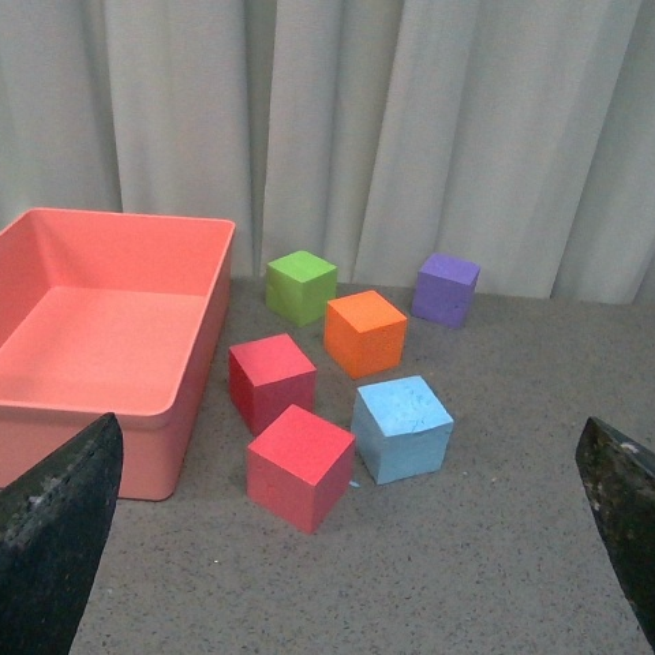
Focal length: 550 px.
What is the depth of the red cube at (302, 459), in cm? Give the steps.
Actual span ~ 8.0 cm
Edges: (270, 511), (325, 422)
Span in the image = sqrt((325 - 270)**2 + (511 - 422)**2) = 105 px
Distance = focal length * actual span / span in the image = 550 * 8.0 / 105 = 41.9 cm
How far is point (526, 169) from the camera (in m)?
0.638
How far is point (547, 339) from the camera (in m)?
0.648
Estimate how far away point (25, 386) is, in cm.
52.6
